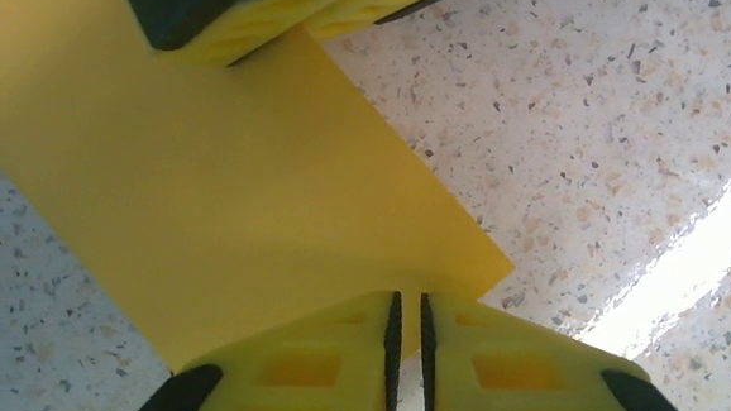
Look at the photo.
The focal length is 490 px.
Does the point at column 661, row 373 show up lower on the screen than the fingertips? Yes
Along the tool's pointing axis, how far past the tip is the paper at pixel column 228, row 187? About 4 centimeters
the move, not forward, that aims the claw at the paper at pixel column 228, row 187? Left 5 centimeters / up 0 centimeters
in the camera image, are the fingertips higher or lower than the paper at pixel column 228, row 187 Lower
